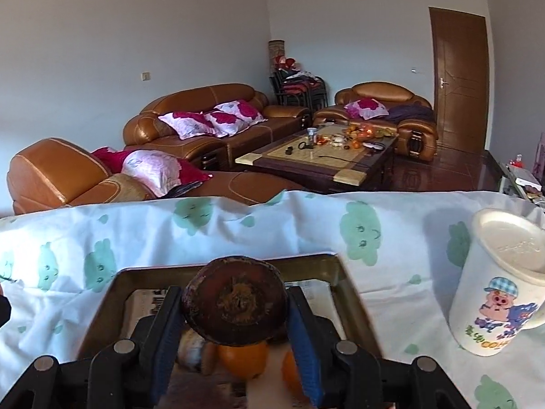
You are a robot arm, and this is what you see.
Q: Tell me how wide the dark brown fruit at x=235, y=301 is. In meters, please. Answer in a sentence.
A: The span of the dark brown fruit at x=235, y=301 from edge to edge is 0.041 m.
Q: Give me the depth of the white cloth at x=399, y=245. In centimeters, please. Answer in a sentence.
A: The white cloth at x=399, y=245 is at a depth of 24.0 cm.
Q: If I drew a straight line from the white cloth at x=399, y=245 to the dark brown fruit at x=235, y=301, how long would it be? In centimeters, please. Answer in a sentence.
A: In the real scene, the white cloth at x=399, y=245 and the dark brown fruit at x=235, y=301 are separated by 21.3 cm, point to point.
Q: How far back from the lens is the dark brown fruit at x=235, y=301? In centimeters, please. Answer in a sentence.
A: The dark brown fruit at x=235, y=301 appears at a camera distance of 10.4 cm.
